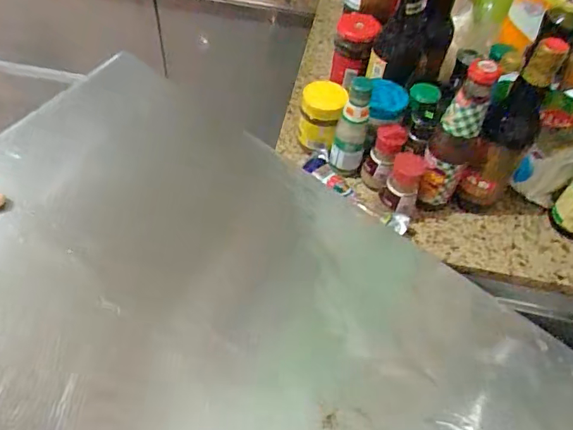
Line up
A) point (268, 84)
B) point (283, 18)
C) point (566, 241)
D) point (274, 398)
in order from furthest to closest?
point (268, 84)
point (283, 18)
point (566, 241)
point (274, 398)

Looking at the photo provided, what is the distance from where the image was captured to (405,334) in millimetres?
524

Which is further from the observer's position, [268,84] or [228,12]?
[268,84]

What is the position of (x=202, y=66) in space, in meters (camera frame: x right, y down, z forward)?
(-0.244, -0.433, 1.401)

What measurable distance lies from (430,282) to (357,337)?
13.1cm

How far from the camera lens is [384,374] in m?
0.507

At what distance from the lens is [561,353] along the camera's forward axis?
1.953ft

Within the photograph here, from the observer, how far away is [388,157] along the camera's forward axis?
63.1 cm

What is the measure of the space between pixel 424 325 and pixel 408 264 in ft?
0.247

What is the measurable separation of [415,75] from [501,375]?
0.447m

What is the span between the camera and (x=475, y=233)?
2.114 ft

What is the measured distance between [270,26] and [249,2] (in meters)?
0.089

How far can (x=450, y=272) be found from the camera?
612mm

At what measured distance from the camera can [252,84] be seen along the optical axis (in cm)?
143.3

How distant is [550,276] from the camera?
610 mm

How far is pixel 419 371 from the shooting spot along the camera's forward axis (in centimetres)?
51.4

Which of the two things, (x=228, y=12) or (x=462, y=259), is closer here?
(x=462, y=259)

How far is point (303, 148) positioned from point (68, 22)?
0.985 m

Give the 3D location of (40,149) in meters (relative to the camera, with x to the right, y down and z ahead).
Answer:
(-0.258, -0.069, 0.506)

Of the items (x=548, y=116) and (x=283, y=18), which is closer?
(x=548, y=116)

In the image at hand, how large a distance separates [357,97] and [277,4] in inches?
25.69

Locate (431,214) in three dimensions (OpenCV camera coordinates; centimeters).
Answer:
(19.6, 0.0, 65.2)

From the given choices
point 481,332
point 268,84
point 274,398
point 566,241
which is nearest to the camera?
point 274,398
